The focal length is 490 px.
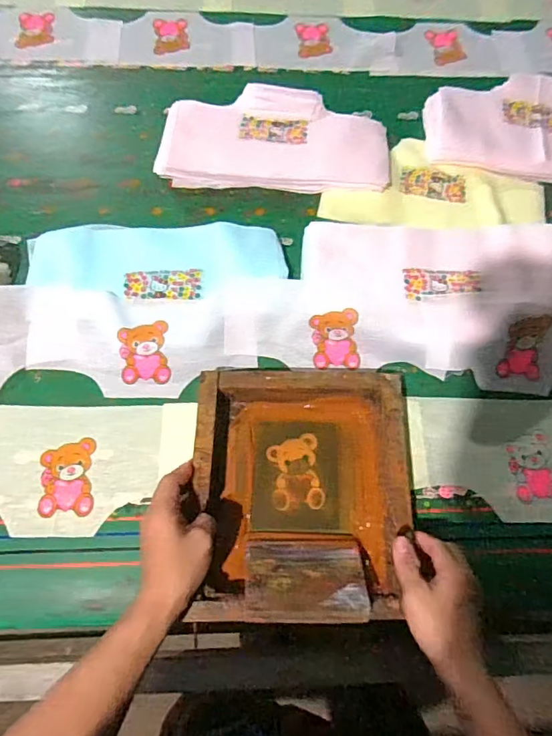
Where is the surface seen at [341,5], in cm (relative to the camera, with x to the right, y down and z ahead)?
(11.6, -64.4, 87.2)

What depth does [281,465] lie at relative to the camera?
0.582 metres

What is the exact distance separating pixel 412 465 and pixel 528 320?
238 mm

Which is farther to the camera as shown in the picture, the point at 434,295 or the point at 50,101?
the point at 50,101

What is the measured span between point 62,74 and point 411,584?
0.898 metres

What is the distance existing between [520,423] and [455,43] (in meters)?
0.677

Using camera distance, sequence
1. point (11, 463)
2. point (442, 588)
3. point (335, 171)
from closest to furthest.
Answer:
point (442, 588), point (11, 463), point (335, 171)

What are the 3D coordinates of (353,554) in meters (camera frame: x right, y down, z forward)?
(0.082, 0.198, 0.520)

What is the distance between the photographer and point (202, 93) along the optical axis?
31.23 inches

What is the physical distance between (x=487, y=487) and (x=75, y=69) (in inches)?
35.00

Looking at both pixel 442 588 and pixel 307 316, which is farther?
pixel 307 316

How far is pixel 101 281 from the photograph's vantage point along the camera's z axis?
632mm

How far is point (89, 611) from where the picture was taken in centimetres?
52.0

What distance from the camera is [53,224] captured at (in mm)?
702

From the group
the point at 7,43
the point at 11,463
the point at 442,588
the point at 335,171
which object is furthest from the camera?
the point at 7,43

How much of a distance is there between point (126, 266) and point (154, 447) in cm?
24.0

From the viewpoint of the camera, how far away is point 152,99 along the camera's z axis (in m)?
0.792

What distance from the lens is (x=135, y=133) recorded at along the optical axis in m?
0.763

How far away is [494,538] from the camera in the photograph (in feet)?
1.841

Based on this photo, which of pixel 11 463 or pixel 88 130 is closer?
pixel 11 463

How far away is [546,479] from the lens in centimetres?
58.8

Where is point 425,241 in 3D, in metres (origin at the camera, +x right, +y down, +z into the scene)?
(0.197, -0.167, 0.647)

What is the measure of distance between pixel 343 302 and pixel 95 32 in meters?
0.661
